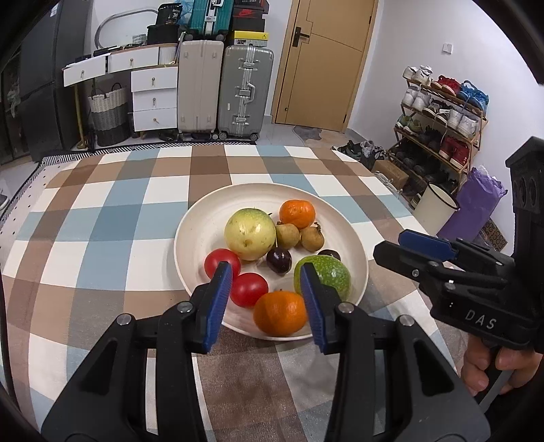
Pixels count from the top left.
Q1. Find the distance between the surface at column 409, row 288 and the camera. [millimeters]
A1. It's roughly 207 millimeters from the lens.

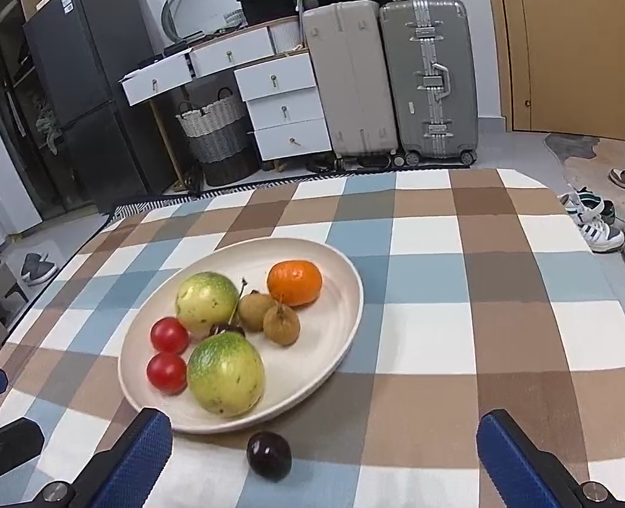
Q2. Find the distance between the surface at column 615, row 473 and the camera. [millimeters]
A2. It's roughly 124 millimeters from the lens.

